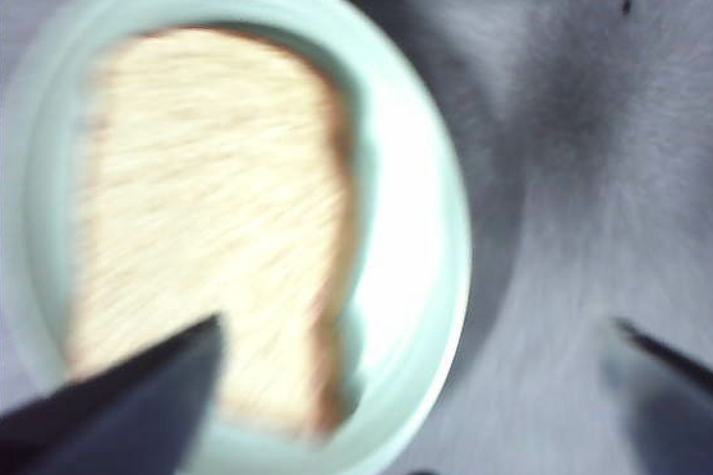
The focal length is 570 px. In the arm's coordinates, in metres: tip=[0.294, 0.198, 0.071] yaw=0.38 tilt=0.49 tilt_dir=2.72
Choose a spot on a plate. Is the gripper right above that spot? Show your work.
Plate: pixel (401, 318)
Spot straight below the gripper: (465, 295)
Offset right in the picture ~ -0.026 m
Offset up in the picture ~ -0.012 m
Picture right, in the arm's axes = (cos(yaw), sin(yaw)) = (cos(0.38), sin(0.38)) = (0.929, 0.371)
Picture up, in the arm's axes = (-sin(yaw), cos(yaw)) = (-0.371, 0.929)
Move = offset right * picture right + offset up * picture up = -0.026 * (0.929, 0.371) + (-0.012) * (-0.371, 0.929) = (-0.020, -0.021) m
Goal = tip + move = (0.294, 0.198) + (-0.020, -0.021) = (0.274, 0.177) m
Distance to move = sqrt((-0.020)**2 + (-0.021)**2) = 0.029 m
Lined up (within 0.02 m)? 0.029 >= 0.02, so no
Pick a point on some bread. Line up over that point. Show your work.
Bread: pixel (215, 198)
Spot straight below the gripper: (465, 295)
Offset right in the picture ~ -0.086 m
Offset up in the picture ~ 0.029 m
Picture right, in the arm's axes = (cos(yaw), sin(yaw)) = (cos(0.38), sin(0.38)) = (0.929, 0.371)
Picture up, in the arm's axes = (-sin(yaw), cos(yaw)) = (-0.371, 0.929)
Move = offset right * picture right + offset up * picture up = -0.086 * (0.929, 0.371) + 0.029 * (-0.371, 0.929) = (-0.091, -0.005) m
Goal = tip + move = (0.294, 0.198) + (-0.091, -0.005) = (0.203, 0.193) m
Distance to move = sqrt((-0.091)**2 + (-0.005)**2) = 0.091 m
Lined up to begin with (within 0.02 m)? 0.091 >= 0.02, so no
